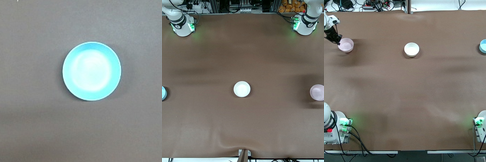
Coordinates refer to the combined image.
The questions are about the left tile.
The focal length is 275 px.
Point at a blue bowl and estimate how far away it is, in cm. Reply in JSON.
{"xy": [91, 71], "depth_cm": 59.1}
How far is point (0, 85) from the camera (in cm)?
61.3
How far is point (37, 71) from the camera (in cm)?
60.6
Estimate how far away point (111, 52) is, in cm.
56.6
